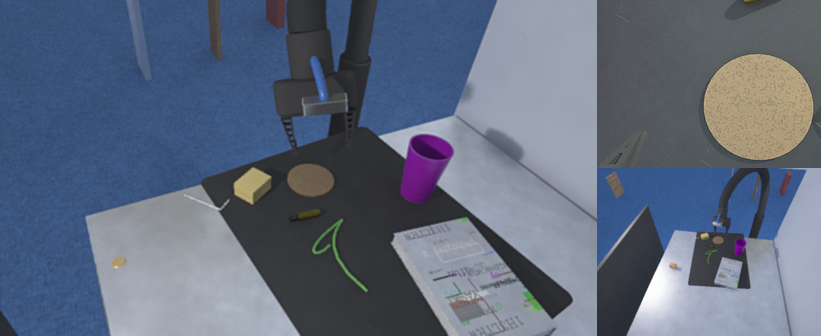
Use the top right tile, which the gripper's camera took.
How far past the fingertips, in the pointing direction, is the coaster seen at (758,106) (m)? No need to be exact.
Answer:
0.06 meters
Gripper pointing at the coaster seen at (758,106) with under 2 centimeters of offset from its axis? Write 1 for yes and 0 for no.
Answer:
0
